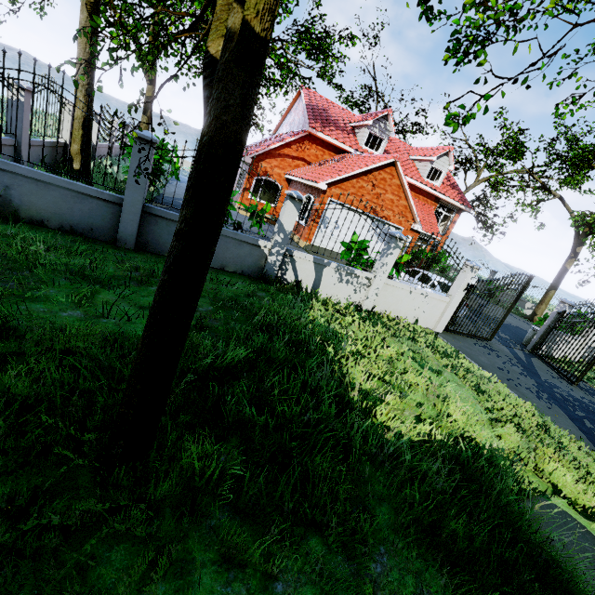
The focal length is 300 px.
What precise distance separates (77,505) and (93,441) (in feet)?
1.83

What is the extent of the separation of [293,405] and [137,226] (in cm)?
526

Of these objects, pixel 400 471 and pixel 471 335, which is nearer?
pixel 400 471

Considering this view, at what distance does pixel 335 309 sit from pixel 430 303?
4.28 m

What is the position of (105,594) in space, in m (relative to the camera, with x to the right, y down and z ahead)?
(-1.08, 1.67, 1.67)

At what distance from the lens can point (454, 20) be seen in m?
4.08

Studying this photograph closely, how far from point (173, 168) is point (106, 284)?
29.5 ft

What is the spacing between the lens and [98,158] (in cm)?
1462

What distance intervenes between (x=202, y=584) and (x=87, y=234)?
21.7 ft

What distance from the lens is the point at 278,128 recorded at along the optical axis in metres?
27.0

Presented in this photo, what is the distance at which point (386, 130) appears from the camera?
810 inches

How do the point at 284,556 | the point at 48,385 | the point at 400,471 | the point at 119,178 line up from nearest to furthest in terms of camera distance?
the point at 284,556
the point at 48,385
the point at 400,471
the point at 119,178

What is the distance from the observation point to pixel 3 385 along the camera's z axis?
8.36ft

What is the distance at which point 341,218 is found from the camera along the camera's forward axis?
16.1 m

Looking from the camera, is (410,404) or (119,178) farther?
(119,178)

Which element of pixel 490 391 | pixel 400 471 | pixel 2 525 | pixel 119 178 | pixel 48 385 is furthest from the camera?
pixel 119 178

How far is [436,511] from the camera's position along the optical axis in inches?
113

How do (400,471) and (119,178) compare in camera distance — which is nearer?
(400,471)

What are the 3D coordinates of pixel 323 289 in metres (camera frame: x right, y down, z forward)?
(0.73, -0.23, 8.54)

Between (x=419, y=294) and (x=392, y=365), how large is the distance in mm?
4750

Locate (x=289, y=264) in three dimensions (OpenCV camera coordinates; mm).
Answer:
(-210, -876, 7898)

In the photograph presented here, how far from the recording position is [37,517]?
6.07ft

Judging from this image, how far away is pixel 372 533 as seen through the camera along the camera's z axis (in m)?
2.56
